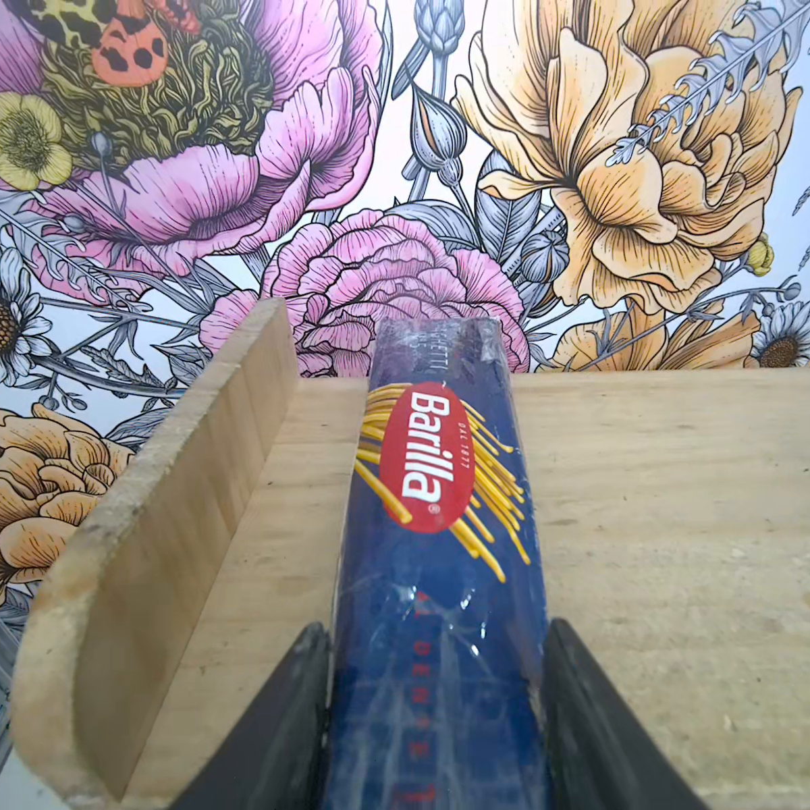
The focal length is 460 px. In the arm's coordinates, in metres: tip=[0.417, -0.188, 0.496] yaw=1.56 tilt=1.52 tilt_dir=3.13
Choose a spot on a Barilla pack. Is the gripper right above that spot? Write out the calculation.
Barilla pack: at (442, 450)
Spot straight below the gripper: (434, 658)
Error right in the image ≈ 0.002 m
Error up in the image ≈ 0.062 m
Image right, in the arm's axes = (cos(yaw), sin(yaw)) = (cos(1.56), sin(1.56)) = (0.011, 1.000)
Image up, in the arm's axes = (-sin(yaw), cos(yaw)) = (-1.000, 0.011)
Move = error right × image right + error up × image up = 0.002 × (0.011, 1.000) + 0.062 × (-1.000, 0.011) = (-0.062, 0.003) m
Goal = tip + move = (0.417, -0.188) + (-0.062, 0.003) = (0.355, -0.185) m
Length of the move = √((-0.062)² + 0.003²) = 0.062 m
Lined up (within 0.02 m)? 0.062 ≥ 0.02, so no
